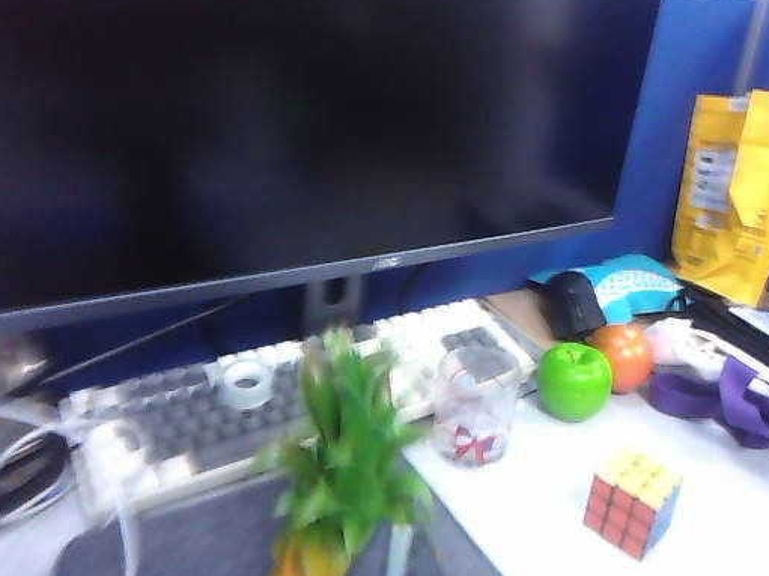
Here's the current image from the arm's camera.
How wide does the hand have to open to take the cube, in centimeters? It measures about 7.5 cm.
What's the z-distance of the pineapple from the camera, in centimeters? Approximately 36.3 cm.
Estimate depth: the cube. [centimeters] The depth is 55.2 cm.
